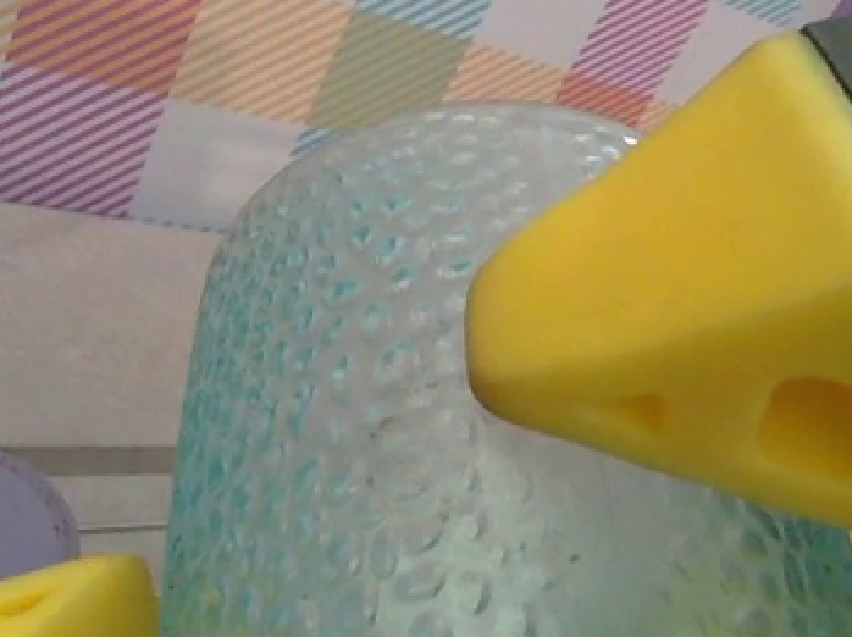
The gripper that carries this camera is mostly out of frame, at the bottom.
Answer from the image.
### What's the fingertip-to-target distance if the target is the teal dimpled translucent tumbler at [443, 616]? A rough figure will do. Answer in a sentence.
The gap from the gripper tips to the teal dimpled translucent tumbler at [443, 616] is around 1in.

